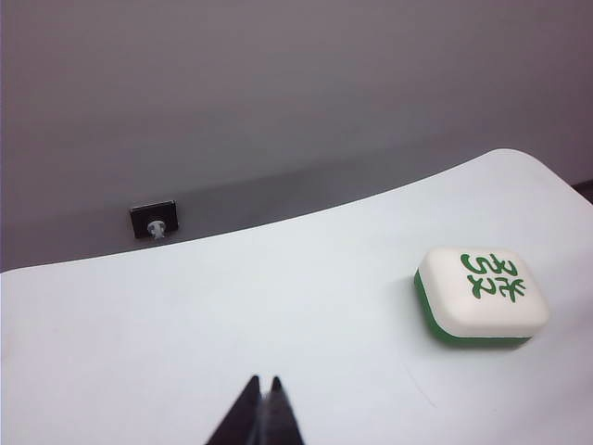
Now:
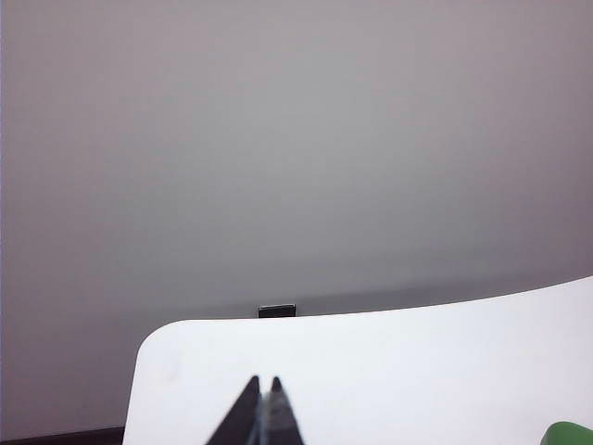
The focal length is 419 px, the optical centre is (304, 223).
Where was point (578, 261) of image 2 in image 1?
[456, 129]
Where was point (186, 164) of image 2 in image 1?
out of view
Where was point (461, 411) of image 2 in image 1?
[364, 332]
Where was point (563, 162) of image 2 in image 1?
[455, 23]
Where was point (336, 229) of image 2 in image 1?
[212, 113]
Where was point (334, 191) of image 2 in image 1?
[203, 65]
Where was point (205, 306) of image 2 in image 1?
[58, 217]
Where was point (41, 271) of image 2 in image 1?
out of view
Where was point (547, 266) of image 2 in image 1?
[428, 136]
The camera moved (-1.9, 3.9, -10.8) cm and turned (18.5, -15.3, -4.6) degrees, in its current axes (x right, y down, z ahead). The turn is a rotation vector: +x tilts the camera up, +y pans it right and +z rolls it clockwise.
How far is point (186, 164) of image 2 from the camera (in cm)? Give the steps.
Same point in image 1: out of view, so can't triangulate
Depth ~ 77.2 cm
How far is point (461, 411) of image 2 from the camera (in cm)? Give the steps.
Same point in image 1: (364, 332)
Lens distortion: small
Without the rotation = (364, 332) rotated by (-18.5, 15.3, 4.6) degrees = (490, 526)
Disparity in y = 526 - 411 = 115 px
Pixels from centre = 526 - 223 = 303 px
Depth = (focal length * move down - pixels from centre * move ahead) / disparity = (419 * 3.9 - 303 * (-10.8)) / 115 = (1634.1 - (-3272.4)) / 115 = 4906.5 / 115 = 42.7 cm
